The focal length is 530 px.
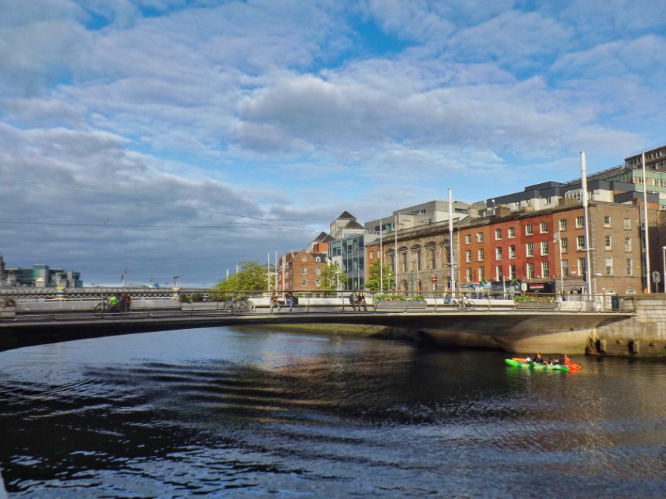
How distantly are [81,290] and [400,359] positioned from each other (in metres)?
35.6

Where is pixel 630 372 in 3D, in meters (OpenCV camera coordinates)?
(22.05, 9.13, 38.39)

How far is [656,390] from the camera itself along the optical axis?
31.4m

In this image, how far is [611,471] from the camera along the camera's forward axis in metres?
18.6

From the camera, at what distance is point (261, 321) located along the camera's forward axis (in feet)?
118

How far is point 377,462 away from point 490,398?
1400 cm

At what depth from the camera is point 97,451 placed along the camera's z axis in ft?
68.8

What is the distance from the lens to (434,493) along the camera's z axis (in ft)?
54.7

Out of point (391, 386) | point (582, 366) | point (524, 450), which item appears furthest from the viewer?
point (582, 366)

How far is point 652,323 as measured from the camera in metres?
45.3

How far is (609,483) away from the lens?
17.5 meters

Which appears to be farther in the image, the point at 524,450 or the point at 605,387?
the point at 605,387

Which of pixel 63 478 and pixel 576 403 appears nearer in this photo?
pixel 63 478

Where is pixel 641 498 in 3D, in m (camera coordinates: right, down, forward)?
(9.67, 7.82, 16.23)

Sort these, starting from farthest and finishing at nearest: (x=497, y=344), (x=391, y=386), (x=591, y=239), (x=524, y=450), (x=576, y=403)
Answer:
(x=591, y=239), (x=497, y=344), (x=391, y=386), (x=576, y=403), (x=524, y=450)

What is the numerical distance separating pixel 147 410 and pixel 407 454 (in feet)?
49.6

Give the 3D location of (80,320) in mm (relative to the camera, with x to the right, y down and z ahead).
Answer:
(-14820, 4196, 31290)

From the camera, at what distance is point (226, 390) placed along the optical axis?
34527 mm

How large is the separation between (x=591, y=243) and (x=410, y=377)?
1794 inches

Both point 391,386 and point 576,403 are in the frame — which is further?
point 391,386

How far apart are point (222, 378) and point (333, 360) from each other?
14.0 meters

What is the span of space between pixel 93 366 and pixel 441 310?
29985mm

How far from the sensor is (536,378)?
38008mm
